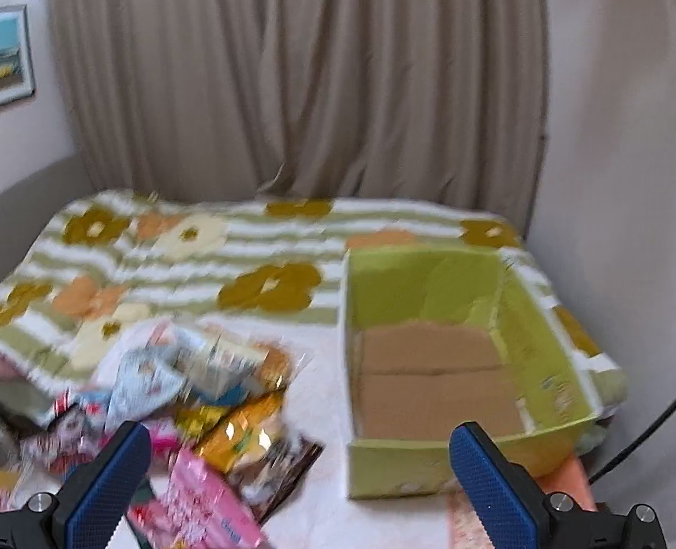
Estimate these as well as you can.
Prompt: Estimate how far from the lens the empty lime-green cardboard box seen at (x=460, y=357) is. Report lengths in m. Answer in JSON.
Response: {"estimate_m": 0.458}

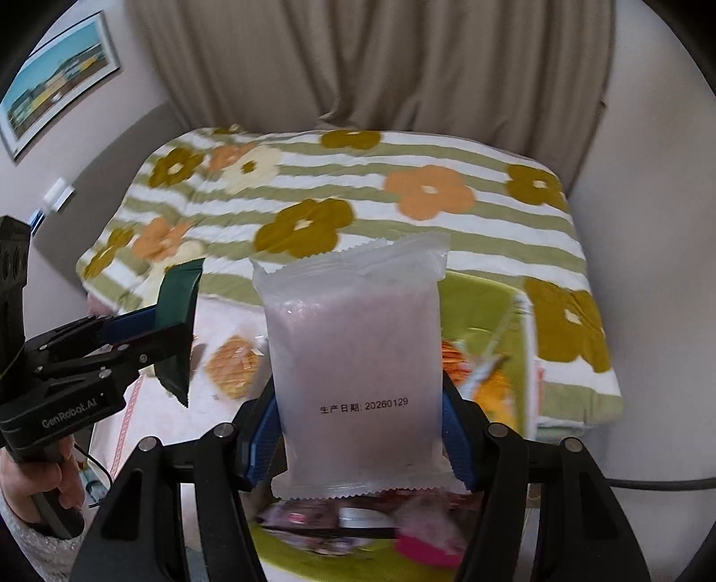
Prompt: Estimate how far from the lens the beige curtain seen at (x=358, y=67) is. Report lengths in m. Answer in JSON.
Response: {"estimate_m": 0.842}

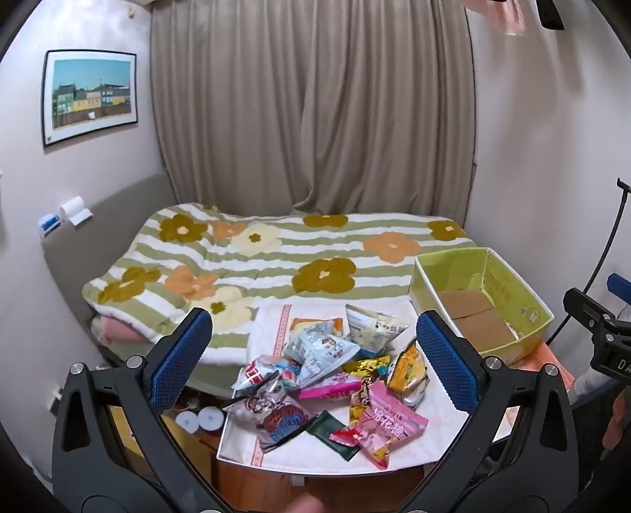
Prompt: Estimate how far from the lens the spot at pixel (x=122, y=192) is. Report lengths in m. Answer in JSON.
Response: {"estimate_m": 1.012}

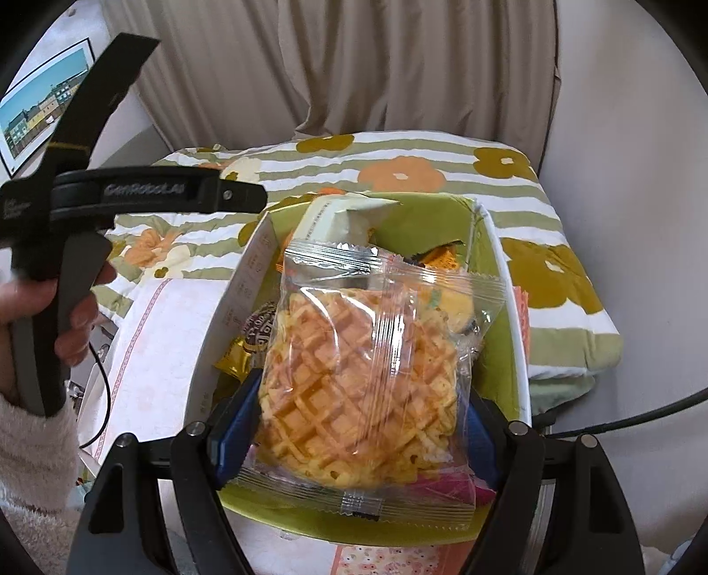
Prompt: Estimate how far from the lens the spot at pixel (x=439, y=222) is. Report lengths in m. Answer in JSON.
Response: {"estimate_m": 0.289}

